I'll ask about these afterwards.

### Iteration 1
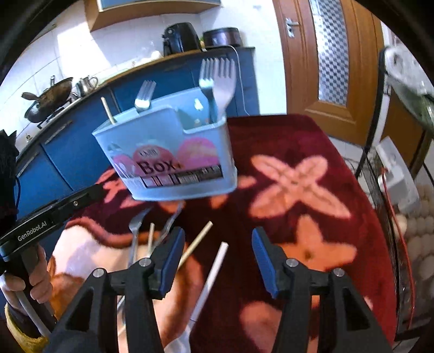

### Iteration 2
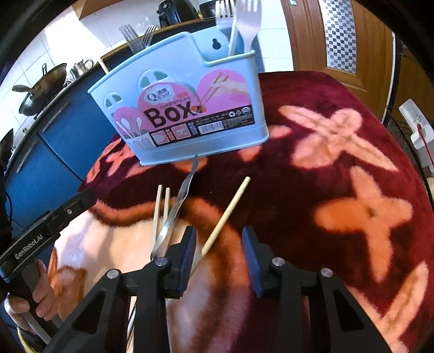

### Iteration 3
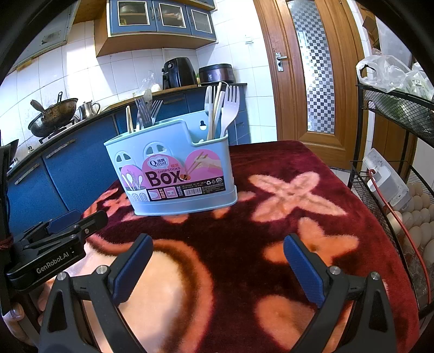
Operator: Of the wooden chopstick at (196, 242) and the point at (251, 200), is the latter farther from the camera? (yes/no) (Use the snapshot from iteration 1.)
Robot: Yes
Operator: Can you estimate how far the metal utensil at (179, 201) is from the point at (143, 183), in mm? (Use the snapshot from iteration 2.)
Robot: 82 mm
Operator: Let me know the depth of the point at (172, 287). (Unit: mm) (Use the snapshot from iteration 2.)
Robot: 65 mm
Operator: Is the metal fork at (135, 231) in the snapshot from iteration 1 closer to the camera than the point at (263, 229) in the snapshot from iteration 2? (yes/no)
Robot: No
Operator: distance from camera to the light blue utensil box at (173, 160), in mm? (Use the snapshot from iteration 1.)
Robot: 203 mm
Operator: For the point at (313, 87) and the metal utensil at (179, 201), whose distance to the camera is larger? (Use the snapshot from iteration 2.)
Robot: The point at (313, 87)
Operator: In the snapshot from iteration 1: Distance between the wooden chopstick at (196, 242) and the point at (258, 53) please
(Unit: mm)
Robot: 1589 mm
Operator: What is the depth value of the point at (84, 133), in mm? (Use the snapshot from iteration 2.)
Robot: 475 mm
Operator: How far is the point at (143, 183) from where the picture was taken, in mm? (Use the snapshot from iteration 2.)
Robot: 200 mm
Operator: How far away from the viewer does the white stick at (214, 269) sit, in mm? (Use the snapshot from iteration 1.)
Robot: 159 mm
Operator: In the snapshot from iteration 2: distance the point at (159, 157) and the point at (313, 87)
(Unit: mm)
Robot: 304 mm
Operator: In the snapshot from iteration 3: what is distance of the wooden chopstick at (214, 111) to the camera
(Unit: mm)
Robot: 232 mm
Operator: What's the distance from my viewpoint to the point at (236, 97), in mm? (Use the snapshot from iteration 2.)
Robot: 143 mm
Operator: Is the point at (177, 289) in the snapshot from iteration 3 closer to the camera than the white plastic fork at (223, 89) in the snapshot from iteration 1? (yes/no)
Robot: Yes
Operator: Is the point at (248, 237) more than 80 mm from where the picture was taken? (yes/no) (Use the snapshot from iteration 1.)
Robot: Yes
